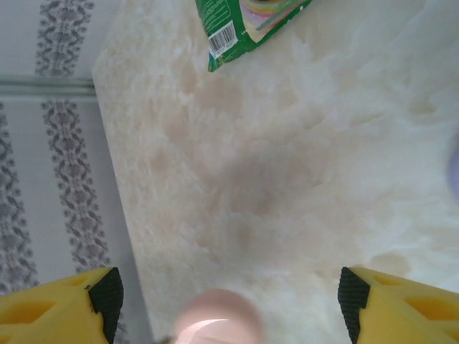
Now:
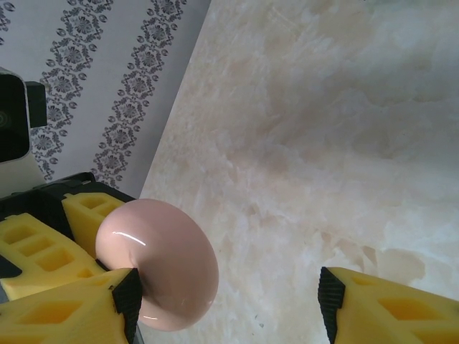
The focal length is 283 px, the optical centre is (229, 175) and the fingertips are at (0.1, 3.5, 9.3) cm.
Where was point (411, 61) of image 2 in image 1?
[282, 100]
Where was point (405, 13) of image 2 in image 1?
[252, 67]
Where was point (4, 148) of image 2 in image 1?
out of view
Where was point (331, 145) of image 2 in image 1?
[271, 194]
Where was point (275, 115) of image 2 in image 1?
[212, 189]
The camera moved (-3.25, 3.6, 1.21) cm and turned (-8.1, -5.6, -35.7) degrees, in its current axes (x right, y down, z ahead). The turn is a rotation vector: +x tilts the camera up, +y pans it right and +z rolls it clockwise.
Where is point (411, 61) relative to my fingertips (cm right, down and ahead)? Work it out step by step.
In image 1: (282, 100)
Lens distortion: small
Without the rotation = (282, 100) rotated by (8.1, 5.6, 35.7) degrees = (361, 113)
Shift in y = 113 - 61 = 52 px
Pixels from centre = 113 - 175 = -62 px
Depth = (focal length · move down - pixels from centre · move ahead) / shift = (283 · 3.6 - (-62) · 1.21) / 52 = (1018.8 - (-75.02)) / 52 = 1093.82 / 52 = 21.0 cm
Right of the camera ≈ 13.7 cm
Down from the camera ≈ -8.6 cm
From the fingertips = (right, down, depth) - fingertips = (13.7, -8.6, 21.0) - (0.1, 3.5, 9.3) = (13.6, -12.1, 11.7) cm
Would closing now pinch that exact spot? no
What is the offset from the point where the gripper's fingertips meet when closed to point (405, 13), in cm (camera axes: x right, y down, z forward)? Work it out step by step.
In image 1: (252, 67)
Lens distortion: small
Without the rotation = (252, 67) rotated by (8.1, 5.6, 35.7) degrees = (358, 64)
Shift in y = 64 - 13 = 51 px
Pixels from centre = 64 - 175 = -111 px
Depth = (focal length · move down - pixels from centre · move ahead) / shift = (283 · 3.6 - (-111) · 1.21) / 51 = (1018.8 - (-134.31)) / 51 = 1153.11 / 51 = 22.6 cm
Right of the camera ≈ 14.3 cm
Down from the camera ≈ -13.1 cm
From the fingertips = (right, down, depth) - fingertips = (14.3, -13.1, 22.6) - (0.1, 3.5, 9.3) = (14.2, -16.6, 13.3) cm
Would closing now pinch that exact spot? no
